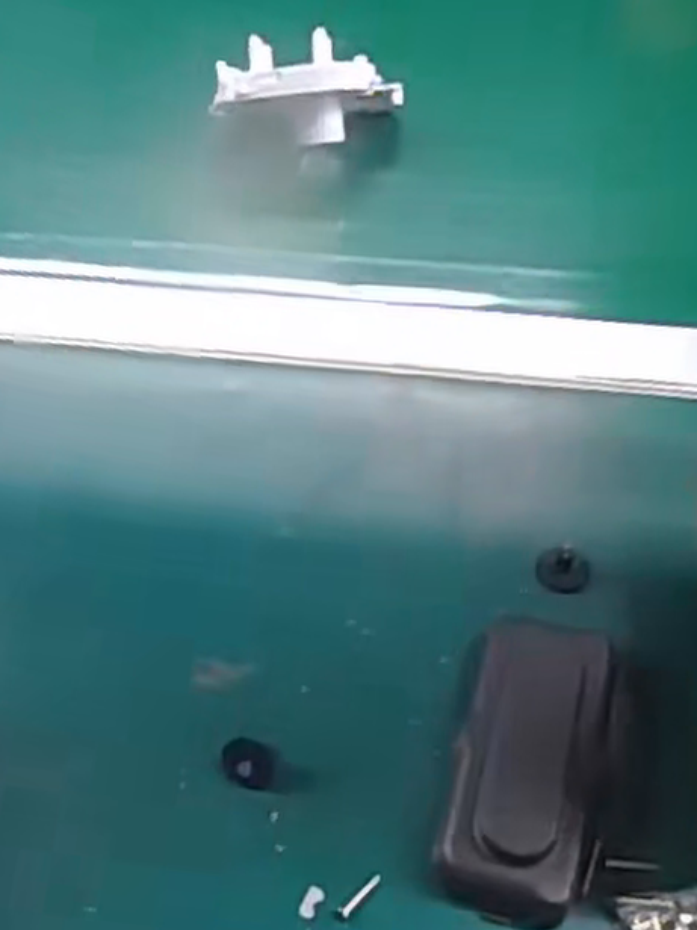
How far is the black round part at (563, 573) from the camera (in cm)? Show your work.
Edge pixels: (534, 570), (591, 570)
Physical size ≈ 2.3 cm
Apparent size = 591 - 534 = 57 px
Focal length ≈ 1050 px
Depth = focal length * physical size / apparent size = 1050 * 2.3 / 57 = 42.4 cm
